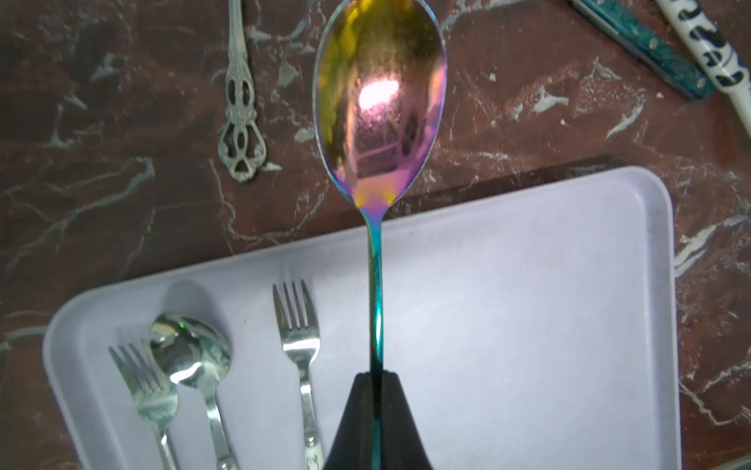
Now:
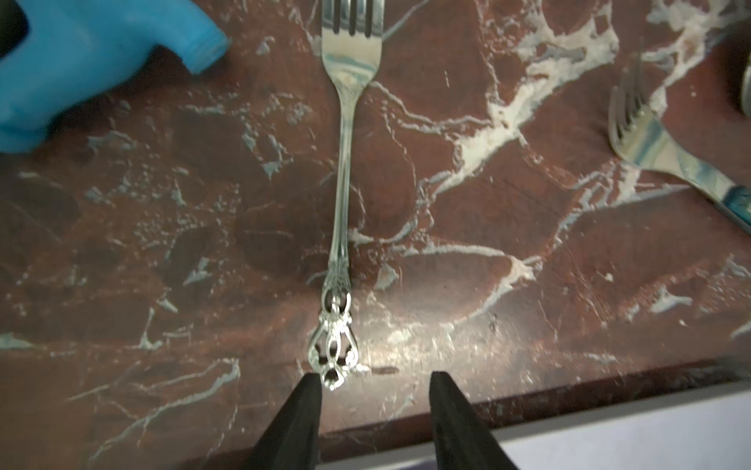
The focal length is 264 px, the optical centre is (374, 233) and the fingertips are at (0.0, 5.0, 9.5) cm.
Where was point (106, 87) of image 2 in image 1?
out of view
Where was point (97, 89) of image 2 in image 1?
out of view
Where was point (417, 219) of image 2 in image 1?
[310, 18]
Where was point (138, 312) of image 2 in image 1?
[46, 109]
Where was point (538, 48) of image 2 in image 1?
out of view
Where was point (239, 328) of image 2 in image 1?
[150, 126]
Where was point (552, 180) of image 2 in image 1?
out of view
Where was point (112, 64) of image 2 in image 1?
out of view
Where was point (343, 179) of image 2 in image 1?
out of view
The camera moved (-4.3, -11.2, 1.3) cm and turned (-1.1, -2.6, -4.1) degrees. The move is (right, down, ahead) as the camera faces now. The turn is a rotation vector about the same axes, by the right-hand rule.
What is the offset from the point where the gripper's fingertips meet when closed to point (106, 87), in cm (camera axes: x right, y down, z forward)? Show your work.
In image 1: out of view, so can't triangulate
Depth ≈ 10.4 cm
Right of the camera ≈ -10.6 cm
Down from the camera ≈ -5.4 cm
Offset = (right, down, depth) - fingertips = (-10.6, -5.4, 10.4) - (0.0, 5.0, 9.5) = (-10.6, -10.4, 0.9) cm
Between the fingers? no
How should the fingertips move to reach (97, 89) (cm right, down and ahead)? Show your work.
In image 1: out of view, so can't triangulate
Depth ≈ 10.3 cm
Right of the camera ≈ -10.9 cm
Down from the camera ≈ -5.3 cm
Offset = (right, down, depth) - fingertips = (-10.9, -5.3, 10.3) - (0.0, 5.0, 9.5) = (-10.9, -10.3, 0.8) cm
Between the fingers? no
